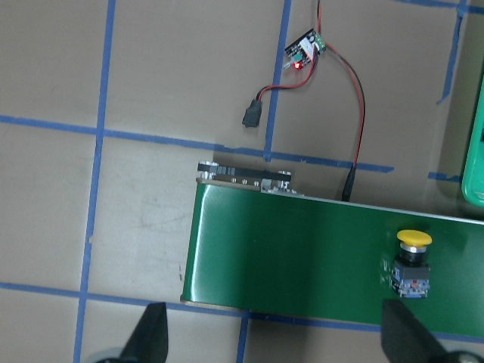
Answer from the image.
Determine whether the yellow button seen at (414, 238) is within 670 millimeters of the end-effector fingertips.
yes
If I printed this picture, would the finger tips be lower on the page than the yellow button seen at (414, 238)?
yes
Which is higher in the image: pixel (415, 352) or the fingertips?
the fingertips
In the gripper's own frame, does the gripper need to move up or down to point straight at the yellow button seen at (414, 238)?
down
